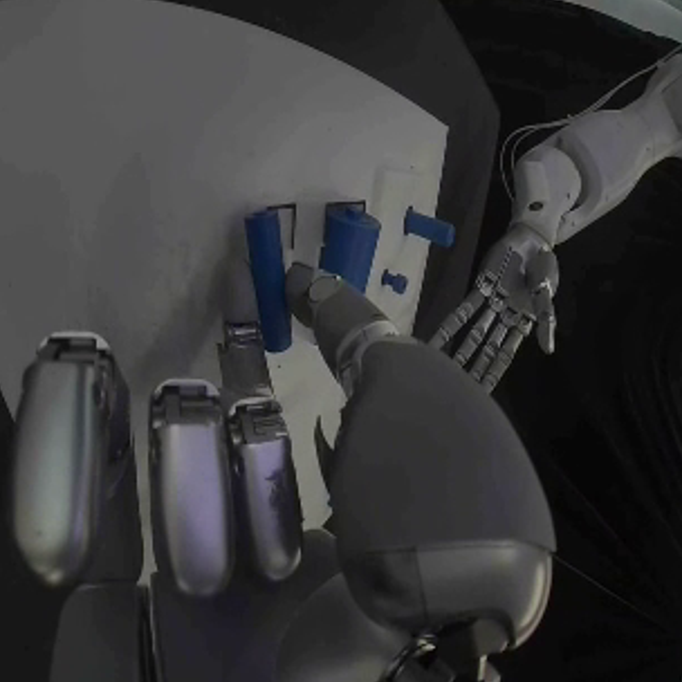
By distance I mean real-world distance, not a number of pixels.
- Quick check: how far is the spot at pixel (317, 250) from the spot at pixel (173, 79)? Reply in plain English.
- Measured point to point, the spot at pixel (317, 250) and the spot at pixel (173, 79) are 10.2 cm apart.
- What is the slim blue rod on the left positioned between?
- It is between the thumb and a finger of the robot hand in the foreground.
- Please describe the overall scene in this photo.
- A metallic robot hand in the foreground reaches over a pale surface and holds a slim blue rod. Other blue pieces of different thicknesses are nearby, and a second robot arm with a spread hand extends from the right against a dark background.
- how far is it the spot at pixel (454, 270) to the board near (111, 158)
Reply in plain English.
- Measured point to point, the spot at pixel (454, 270) and the board near (111, 158) are 52.0 cm apart.
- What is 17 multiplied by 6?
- 102
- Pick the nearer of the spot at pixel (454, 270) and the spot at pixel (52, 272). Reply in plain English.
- In the depth comparison of the spot at pixel (454, 270) and the spot at pixel (52, 272), the closer one is the spot at pixel (52, 272).
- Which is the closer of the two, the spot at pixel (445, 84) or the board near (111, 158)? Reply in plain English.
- Looking at the spot at pixel (445, 84) and the board near (111, 158), the camera sits closer to the board near (111, 158).
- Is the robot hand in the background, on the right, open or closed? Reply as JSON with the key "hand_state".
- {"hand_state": "open"}
